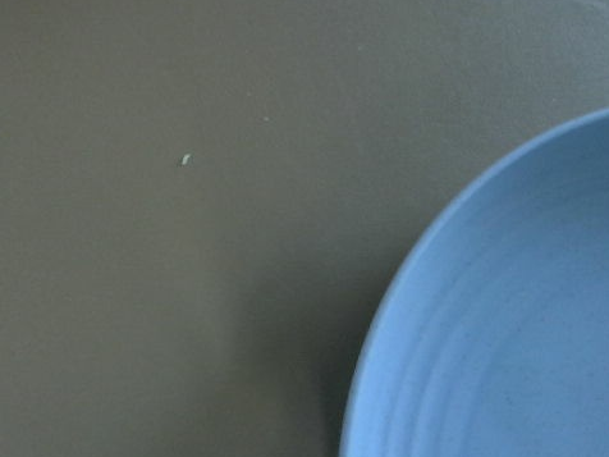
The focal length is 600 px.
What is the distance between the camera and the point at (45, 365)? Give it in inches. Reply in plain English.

From the viewpoint of this photo, the point at (45, 365) is 6.6 inches away.

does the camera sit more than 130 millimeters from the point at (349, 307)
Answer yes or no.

Yes

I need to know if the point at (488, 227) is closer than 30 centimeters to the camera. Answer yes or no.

Yes

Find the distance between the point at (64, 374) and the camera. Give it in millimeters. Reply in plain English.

The point at (64, 374) appears at a camera distance of 169 millimeters.

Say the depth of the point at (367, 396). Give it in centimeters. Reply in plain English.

In this image, the depth of the point at (367, 396) is roughly 16.8 centimeters.

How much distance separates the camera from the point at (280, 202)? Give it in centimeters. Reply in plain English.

From the lens, the point at (280, 202) is about 18.3 centimeters away.

